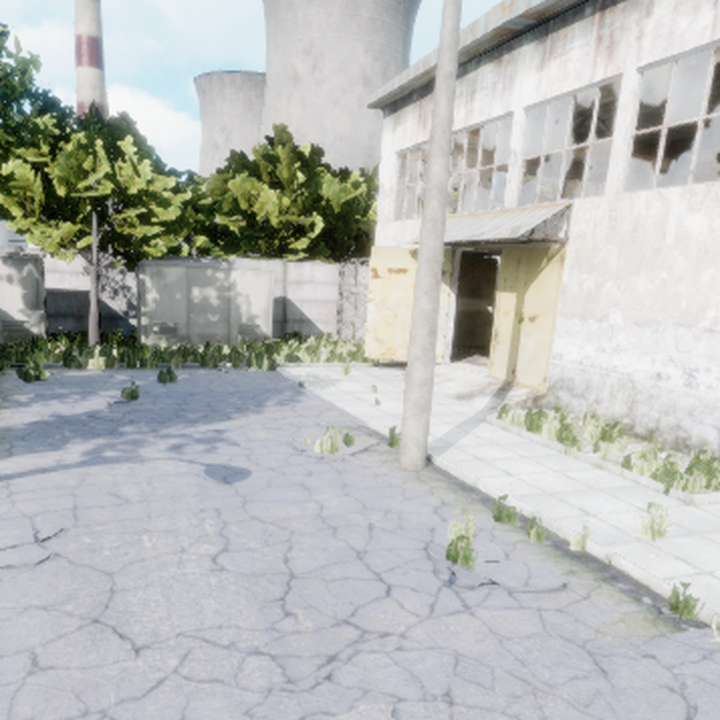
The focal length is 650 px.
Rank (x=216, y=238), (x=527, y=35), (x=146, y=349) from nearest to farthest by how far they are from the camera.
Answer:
(x=527, y=35) < (x=146, y=349) < (x=216, y=238)

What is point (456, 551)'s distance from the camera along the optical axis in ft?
25.0

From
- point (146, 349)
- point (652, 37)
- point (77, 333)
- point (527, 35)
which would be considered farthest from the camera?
point (77, 333)

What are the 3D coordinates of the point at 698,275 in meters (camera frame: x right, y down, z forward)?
(6.83, -1.59, 13.92)

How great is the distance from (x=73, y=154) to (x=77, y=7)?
7626 cm

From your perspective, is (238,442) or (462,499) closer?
(462,499)

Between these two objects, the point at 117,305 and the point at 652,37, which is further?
the point at 117,305

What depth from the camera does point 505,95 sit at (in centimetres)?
2031

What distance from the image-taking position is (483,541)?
8253 mm

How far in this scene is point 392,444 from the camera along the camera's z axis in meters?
12.9

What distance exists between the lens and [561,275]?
17.7 metres

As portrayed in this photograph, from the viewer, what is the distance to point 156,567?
6.97m

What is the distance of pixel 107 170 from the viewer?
21.5 meters

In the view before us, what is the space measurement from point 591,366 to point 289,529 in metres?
10.7

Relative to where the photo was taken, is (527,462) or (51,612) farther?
(527,462)

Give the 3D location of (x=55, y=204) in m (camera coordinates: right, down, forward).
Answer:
(-10.57, -5.20, 22.70)

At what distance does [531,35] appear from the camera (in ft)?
63.4

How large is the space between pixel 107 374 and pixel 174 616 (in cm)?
1500

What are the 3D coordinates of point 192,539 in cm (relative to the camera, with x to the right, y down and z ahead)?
(-213, 229, 781)

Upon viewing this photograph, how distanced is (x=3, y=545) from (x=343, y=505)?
15.0 feet

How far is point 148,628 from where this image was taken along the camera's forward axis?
5717 millimetres

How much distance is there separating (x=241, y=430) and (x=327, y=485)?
3858 millimetres

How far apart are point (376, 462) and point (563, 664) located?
20.9 feet
